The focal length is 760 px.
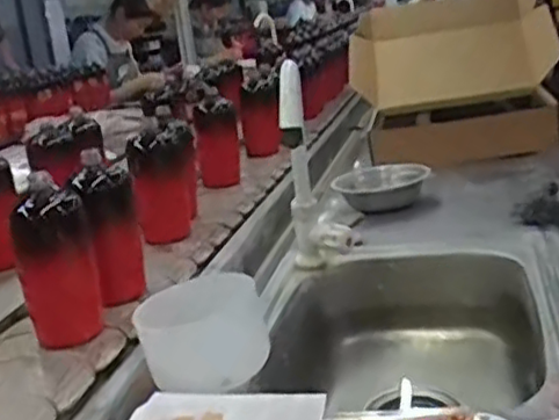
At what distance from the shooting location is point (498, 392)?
934 mm

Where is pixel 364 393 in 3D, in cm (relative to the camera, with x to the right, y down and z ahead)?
(12.2, 26.3, 110.1)

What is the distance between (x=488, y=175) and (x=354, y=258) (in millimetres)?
483

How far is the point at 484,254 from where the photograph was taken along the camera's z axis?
3.463 feet

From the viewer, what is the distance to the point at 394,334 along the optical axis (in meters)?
1.035

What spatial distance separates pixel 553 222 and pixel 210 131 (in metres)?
0.725

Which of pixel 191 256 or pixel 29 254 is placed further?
pixel 191 256

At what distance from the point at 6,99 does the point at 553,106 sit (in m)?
1.885

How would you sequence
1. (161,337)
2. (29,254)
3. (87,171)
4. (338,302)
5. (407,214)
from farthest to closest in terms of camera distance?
1. (407,214)
2. (338,302)
3. (87,171)
4. (29,254)
5. (161,337)

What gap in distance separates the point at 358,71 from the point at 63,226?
1319 mm

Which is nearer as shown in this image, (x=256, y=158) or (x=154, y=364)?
(x=154, y=364)

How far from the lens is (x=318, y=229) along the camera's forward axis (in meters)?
1.042

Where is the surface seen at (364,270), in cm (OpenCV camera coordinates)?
(12.1, 8.6, 108.8)

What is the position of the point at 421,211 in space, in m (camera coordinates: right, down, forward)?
(0.242, 0.003, 1.302)

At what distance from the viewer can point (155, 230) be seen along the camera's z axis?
1.220 metres

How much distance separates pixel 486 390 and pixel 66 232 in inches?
21.04

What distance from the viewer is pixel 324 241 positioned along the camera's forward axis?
41.21 inches

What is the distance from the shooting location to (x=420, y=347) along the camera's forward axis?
98.7 cm

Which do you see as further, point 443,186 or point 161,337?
point 443,186

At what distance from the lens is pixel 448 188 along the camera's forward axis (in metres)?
1.422

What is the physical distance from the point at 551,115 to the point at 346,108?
45.23 inches

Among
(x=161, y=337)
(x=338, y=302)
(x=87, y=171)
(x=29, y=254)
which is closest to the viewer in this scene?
(x=161, y=337)

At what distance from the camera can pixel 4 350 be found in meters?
0.845
